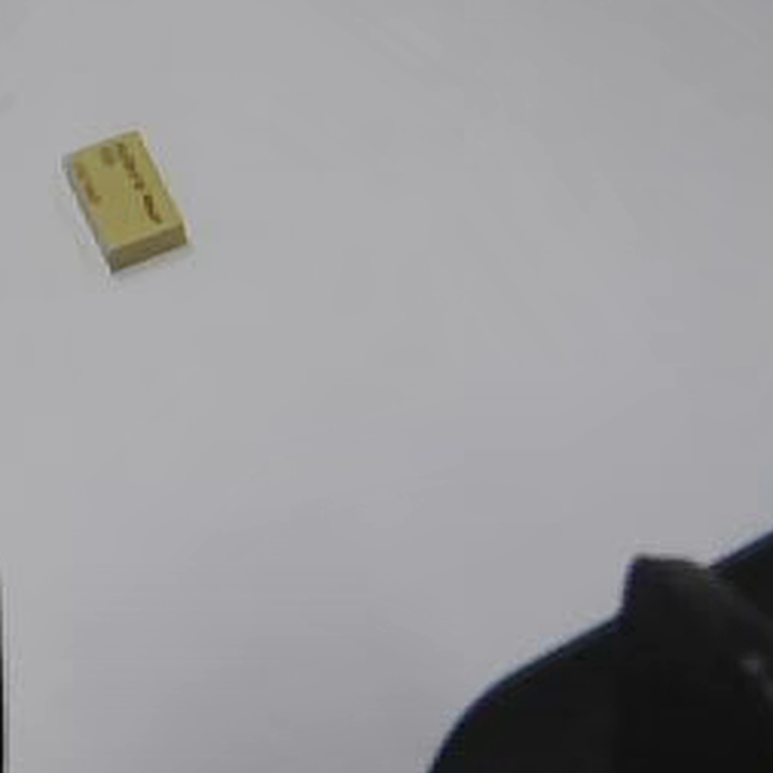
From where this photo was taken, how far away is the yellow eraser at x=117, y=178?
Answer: About 15.2 inches from the camera.
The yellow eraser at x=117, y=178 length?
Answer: 1.3 inches or so.
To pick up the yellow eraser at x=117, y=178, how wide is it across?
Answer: That'd be about 0.8 inches.
